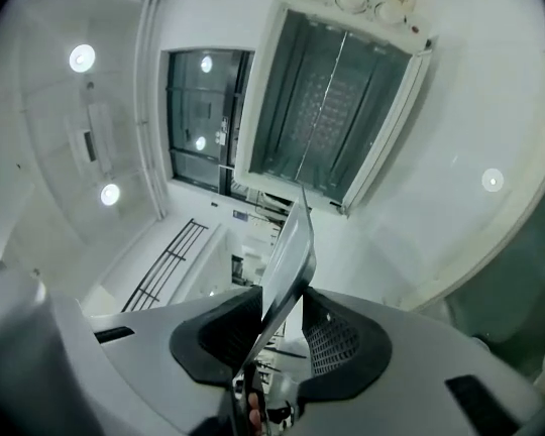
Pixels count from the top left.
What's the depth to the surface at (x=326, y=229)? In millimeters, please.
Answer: About 450mm.
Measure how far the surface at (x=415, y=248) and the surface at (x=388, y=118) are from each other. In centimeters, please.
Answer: It comes to 20.6cm.
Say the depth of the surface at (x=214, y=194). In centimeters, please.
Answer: 396.1cm, roughly.
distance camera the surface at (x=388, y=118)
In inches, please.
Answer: 7.1in, roughly.
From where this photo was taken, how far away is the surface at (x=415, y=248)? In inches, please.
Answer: It's 4.9in away.
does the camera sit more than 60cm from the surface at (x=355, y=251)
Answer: no
